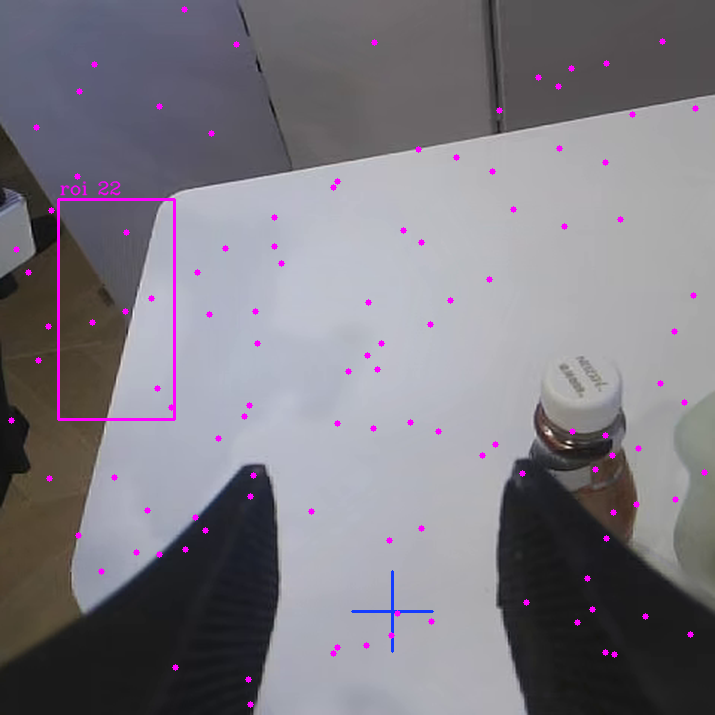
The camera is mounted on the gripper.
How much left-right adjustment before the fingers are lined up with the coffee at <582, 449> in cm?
right by 8.5 cm

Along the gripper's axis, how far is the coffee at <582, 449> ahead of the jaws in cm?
about 15.5 cm

